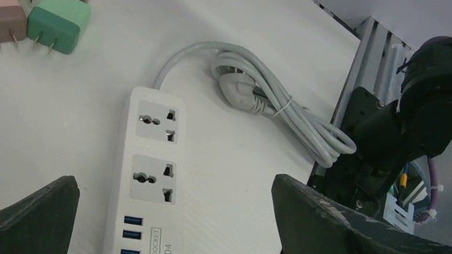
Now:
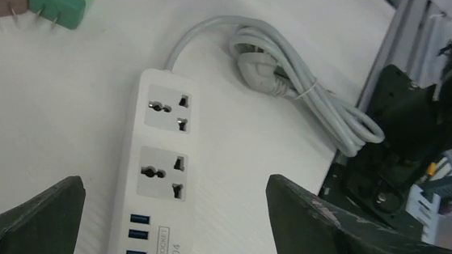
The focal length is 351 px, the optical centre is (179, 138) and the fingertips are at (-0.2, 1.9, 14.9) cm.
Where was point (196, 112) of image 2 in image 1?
[182, 125]
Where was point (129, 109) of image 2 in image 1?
[120, 123]
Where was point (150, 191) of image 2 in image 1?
[142, 194]
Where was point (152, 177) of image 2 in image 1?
[143, 182]
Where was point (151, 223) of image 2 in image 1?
[144, 224]
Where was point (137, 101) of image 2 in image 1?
[128, 115]
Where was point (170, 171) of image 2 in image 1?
[160, 177]
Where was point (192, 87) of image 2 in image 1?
[178, 103]
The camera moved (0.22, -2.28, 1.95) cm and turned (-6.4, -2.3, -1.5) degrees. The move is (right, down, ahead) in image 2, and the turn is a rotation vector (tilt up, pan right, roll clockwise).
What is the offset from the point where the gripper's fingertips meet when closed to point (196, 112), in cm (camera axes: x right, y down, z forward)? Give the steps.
In image 1: (182, 125)
Lens distortion: small
Without the rotation = (182, 125) rotated by (6.4, 2.3, 1.5) degrees = (197, 86)
Parallax in y = 86 - 112 = -26 px
Pixels from centre = 86 - 138 = -52 px
Depth = (focal length · move down - pixels from centre · move ahead) / parallax = (351 · (-2.28) - (-52) · 1.95) / (-26) = (-800.28 - (-101.4)) / (-26) = -698.88 / (-26) = 26.9 cm
Right of the camera = (x - centre x) · depth / focal length = (196 - 179) · 26.9 / 351 = 1.3 cm
Down from the camera = (y - centre y) · depth / focal length = (112 - 138) · 26.9 / 351 = -2.0 cm
Offset = (right, down, depth) - fingertips = (1.3, -2.0, 26.9) - (-0.2, 1.9, 14.9) = (1.5, -3.9, 12.0) cm
Between the fingers? no
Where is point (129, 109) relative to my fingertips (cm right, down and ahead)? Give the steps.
In image 1: (120, 123)
Lens distortion: small
Without the rotation = (120, 123) rotated by (6.4, 2.3, 1.5) degrees = (135, 82)
Parallax in y = 82 - 109 = -27 px
Pixels from centre = 82 - 138 = -56 px
Depth = (focal length · move down - pixels from centre · move ahead) / parallax = (351 · (-2.28) - (-56) · 1.95) / (-27) = (-800.28 - (-109.2)) / (-27) = -691.08 / (-27) = 25.6 cm
Right of the camera = (x - centre x) · depth / focal length = (129 - 179) · 25.6 / 351 = -3.6 cm
Down from the camera = (y - centre y) · depth / focal length = (109 - 138) · 25.6 / 351 = -2.1 cm
Offset = (right, down, depth) - fingertips = (-3.6, -2.1, 25.6) - (-0.2, 1.9, 14.9) = (-3.4, -4.0, 10.7) cm
Between the fingers? no
